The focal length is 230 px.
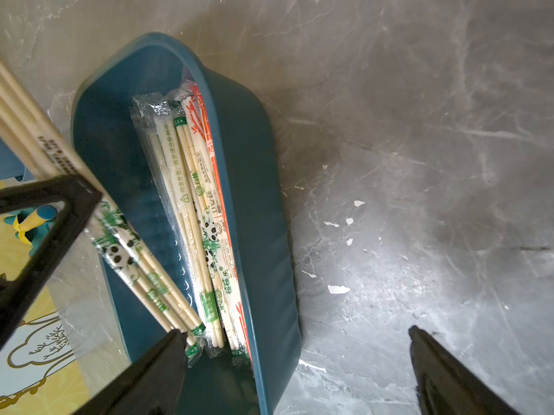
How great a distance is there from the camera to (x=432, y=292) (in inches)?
5.19

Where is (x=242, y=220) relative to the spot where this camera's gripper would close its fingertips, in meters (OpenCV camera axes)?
(-0.022, -0.045, 0.024)

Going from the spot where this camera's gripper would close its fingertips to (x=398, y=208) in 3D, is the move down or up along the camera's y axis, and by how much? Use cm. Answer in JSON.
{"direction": "up", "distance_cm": 5.1}

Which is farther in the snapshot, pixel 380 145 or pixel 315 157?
pixel 315 157

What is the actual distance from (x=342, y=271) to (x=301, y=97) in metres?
0.113

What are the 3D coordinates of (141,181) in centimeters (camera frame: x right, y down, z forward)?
(-12.0, -2.2, 21.4)

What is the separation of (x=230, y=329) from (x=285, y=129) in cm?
17.1

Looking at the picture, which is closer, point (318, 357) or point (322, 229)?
point (322, 229)

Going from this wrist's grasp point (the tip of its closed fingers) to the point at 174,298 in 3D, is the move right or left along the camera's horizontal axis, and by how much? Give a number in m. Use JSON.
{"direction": "left", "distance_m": 0.070}

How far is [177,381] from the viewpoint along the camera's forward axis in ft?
0.315

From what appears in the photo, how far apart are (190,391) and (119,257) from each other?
0.452 feet

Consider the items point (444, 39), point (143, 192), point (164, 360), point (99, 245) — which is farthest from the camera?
point (143, 192)

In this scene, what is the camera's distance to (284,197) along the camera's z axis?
0.571 ft

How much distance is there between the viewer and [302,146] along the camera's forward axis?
0.159 m

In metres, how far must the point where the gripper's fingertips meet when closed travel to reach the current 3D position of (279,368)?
0.066

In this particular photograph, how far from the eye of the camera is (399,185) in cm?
13.1

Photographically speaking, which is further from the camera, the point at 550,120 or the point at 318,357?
the point at 318,357

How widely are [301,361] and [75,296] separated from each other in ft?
1.639

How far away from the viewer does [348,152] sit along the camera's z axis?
0.143m

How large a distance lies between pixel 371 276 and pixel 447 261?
0.043 meters

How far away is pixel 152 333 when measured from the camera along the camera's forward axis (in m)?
0.226

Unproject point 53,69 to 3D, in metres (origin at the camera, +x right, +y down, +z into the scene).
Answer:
(-0.308, -0.178, 0.338)

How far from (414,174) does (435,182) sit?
11mm

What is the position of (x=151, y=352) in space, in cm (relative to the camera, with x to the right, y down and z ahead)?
(-4.5, 4.9, 8.6)

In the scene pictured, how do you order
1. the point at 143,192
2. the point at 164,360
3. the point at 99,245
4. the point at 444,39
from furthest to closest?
the point at 143,192 → the point at 99,245 → the point at 444,39 → the point at 164,360

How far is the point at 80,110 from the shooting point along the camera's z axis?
0.173m

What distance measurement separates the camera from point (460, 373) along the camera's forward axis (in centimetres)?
6.3
